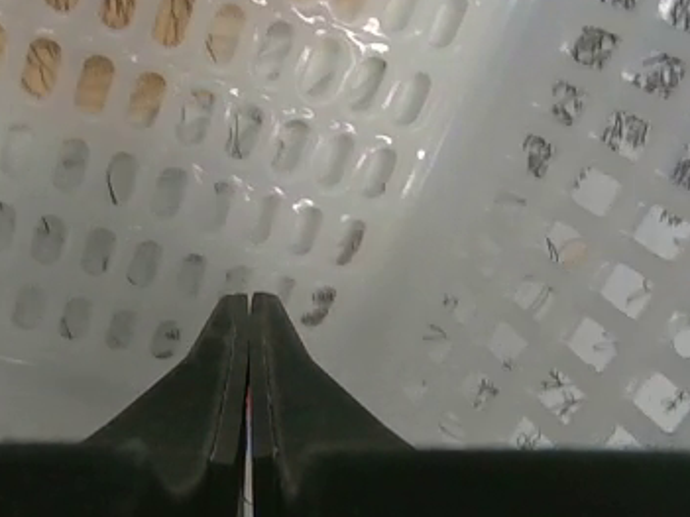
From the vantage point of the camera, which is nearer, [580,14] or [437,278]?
[580,14]

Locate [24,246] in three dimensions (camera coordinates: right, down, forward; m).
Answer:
(-0.064, -0.002, 0.147)

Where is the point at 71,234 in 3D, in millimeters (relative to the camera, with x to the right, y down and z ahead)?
(-54, -5, 149)

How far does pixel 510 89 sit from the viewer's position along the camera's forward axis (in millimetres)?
159

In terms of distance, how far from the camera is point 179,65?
0.138 m

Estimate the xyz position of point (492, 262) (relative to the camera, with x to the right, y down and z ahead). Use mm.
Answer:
(32, 1, 176)

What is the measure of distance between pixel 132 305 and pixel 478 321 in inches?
3.07

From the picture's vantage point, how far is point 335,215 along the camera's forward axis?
0.532 feet

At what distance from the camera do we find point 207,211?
0.154 metres

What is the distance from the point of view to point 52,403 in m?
0.164

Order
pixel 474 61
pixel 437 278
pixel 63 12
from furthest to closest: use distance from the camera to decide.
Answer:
pixel 437 278
pixel 474 61
pixel 63 12

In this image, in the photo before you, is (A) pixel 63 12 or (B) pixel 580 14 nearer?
(A) pixel 63 12

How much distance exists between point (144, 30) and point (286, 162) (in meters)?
0.038

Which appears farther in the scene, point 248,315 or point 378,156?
point 378,156

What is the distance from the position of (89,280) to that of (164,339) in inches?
0.85

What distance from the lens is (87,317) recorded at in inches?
6.25

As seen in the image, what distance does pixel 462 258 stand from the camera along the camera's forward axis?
0.574ft

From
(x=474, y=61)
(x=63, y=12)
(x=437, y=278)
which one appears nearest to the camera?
(x=63, y=12)

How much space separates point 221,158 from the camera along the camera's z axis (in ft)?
0.489

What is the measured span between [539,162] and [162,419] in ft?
0.359

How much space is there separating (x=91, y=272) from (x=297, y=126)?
0.051 metres

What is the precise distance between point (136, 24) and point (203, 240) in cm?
4.6

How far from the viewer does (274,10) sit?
0.138 meters
